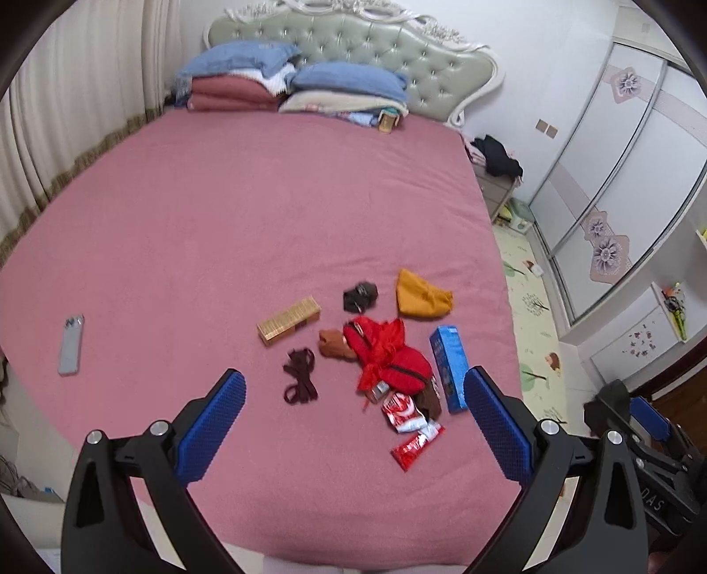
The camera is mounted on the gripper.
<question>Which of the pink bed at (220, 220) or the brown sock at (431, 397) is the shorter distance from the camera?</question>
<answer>the brown sock</answer>
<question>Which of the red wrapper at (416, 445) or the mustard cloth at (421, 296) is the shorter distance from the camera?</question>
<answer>the red wrapper</answer>
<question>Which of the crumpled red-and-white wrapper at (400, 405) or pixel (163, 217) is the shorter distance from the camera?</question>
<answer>the crumpled red-and-white wrapper at (400, 405)</answer>
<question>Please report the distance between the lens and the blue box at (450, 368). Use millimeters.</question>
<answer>482 mm</answer>
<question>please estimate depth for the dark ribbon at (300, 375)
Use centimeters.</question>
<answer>46 cm</answer>
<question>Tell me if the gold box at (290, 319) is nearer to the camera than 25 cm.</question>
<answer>no</answer>
